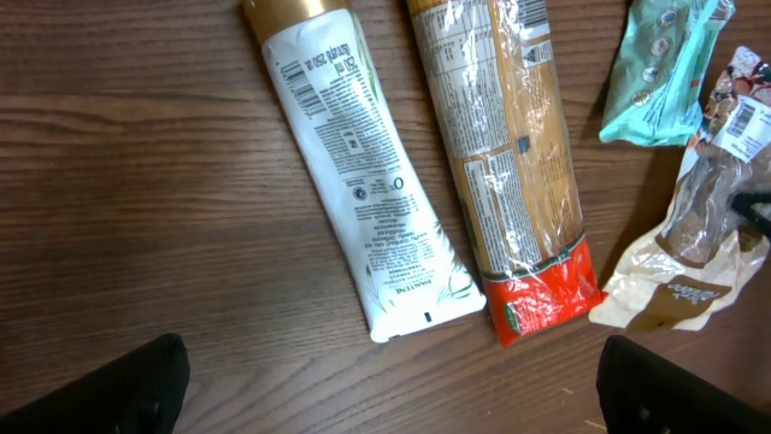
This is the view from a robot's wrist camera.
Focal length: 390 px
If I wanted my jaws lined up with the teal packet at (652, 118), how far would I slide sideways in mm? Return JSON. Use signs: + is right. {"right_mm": 184}
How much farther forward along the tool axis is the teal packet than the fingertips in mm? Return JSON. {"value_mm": 201}
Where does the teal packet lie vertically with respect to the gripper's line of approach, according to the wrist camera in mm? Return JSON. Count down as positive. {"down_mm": -16}
